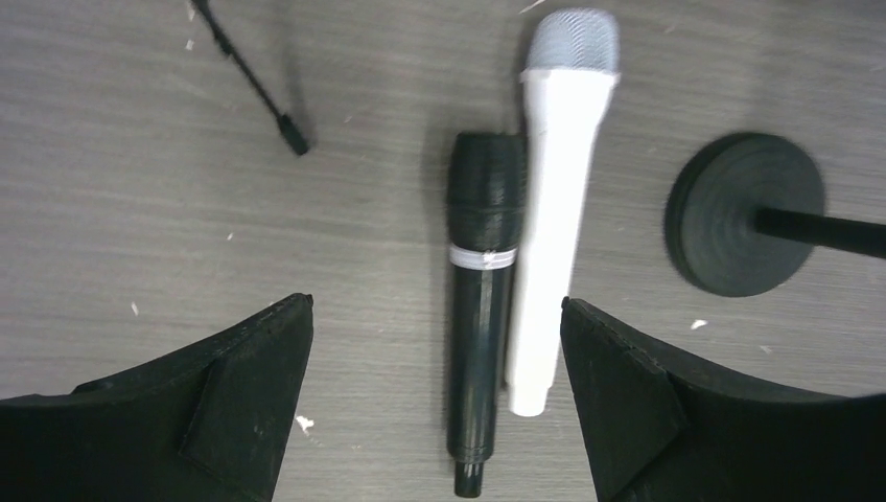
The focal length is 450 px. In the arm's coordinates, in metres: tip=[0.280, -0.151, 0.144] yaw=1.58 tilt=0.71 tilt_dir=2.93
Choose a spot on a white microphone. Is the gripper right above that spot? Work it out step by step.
White microphone: at (570, 75)
Where the gripper would land: (398, 246)
Offset right in the picture ≈ 0.082 m
Offset up in the picture ≈ 0.090 m
Picture right, in the arm's axes = (cos(yaw), sin(yaw)) = (cos(1.58), sin(1.58)) = (-0.009, 1.000)
Picture up, in the arm's axes = (-sin(yaw), cos(yaw)) = (-1.000, -0.009)
Move = offset right · picture right + offset up · picture up = 0.082 · (-0.009, 1.000) + 0.090 · (-1.000, -0.009) = (-0.091, 0.081) m
New position = tip + move = (0.280, -0.151) + (-0.091, 0.081) = (0.189, -0.070) m
Distance to move = √((-0.091)² + 0.081²) = 0.122 m
Lined up (within 0.02 m)? 0.122 ≥ 0.02, so no
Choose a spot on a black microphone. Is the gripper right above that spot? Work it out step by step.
Black microphone: at (487, 166)
Where the gripper would land: (398, 246)
Offset right in the picture ≈ 0.043 m
Offset up in the picture ≈ 0.047 m
Picture right, in the arm's axes = (cos(yaw), sin(yaw)) = (cos(1.58), sin(1.58)) = (-0.009, 1.000)
Picture up, in the arm's axes = (-sin(yaw), cos(yaw)) = (-1.000, -0.009)
Move = offset right · picture right + offset up · picture up = 0.043 · (-0.009, 1.000) + 0.047 · (-1.000, -0.009) = (-0.047, 0.043) m
New position = tip + move = (0.280, -0.151) + (-0.047, 0.043) = (0.233, -0.108) m
Distance to move = √((-0.047)² + 0.043²) = 0.064 m
Lined up (within 0.02 m)? 0.064 ≥ 0.02, so no
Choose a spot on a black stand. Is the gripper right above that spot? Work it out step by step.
Black stand: at (746, 220)
Where the gripper would land: (398, 246)
Offset right in the picture ≈ 0.219 m
Offset up in the picture ≈ 0.014 m
Picture right, in the arm's axes = (cos(yaw), sin(yaw)) = (cos(1.58), sin(1.58)) = (-0.009, 1.000)
Picture up, in the arm's axes = (-sin(yaw), cos(yaw)) = (-1.000, -0.009)
Move = offset right · picture right + offset up · picture up = 0.219 · (-0.009, 1.000) + 0.014 · (-1.000, -0.009) = (-0.016, 0.219) m
New position = tip + move = (0.280, -0.151) + (-0.016, 0.219) = (0.264, 0.068) m
Distance to move = √((-0.016)² + 0.219²) = 0.220 m
Lined up (within 0.02 m)? 0.220 ≥ 0.02, so no
